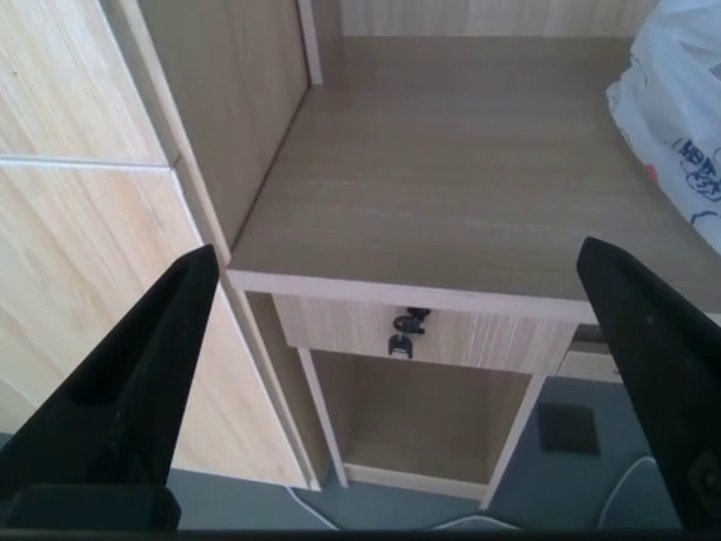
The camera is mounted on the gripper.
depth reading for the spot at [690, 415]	9.0cm
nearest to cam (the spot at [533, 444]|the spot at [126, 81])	the spot at [126, 81]
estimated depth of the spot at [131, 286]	48.7cm
